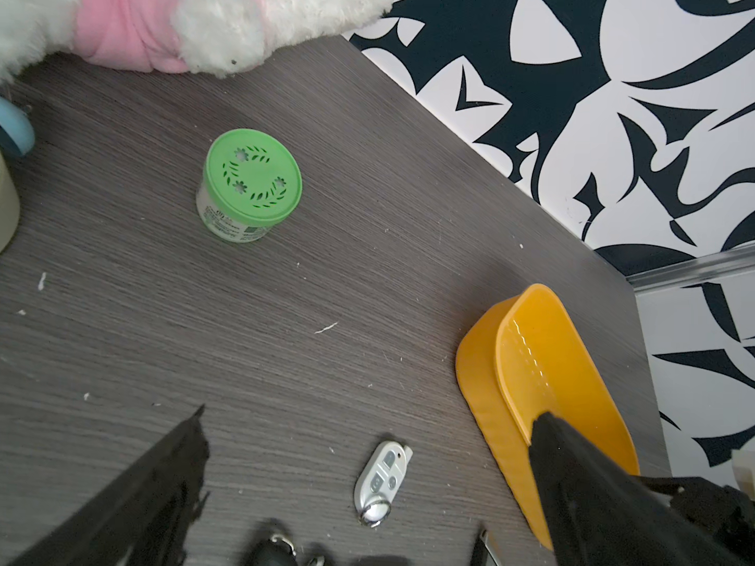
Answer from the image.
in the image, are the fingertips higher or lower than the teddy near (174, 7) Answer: The fingertips are lower in the image.
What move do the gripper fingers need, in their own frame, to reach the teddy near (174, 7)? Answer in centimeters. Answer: Measured from the fingertips in the gripper frame, the teddy near (174, 7) lies 10.9 cm left, 11.1 cm up and 17.4 cm forward.
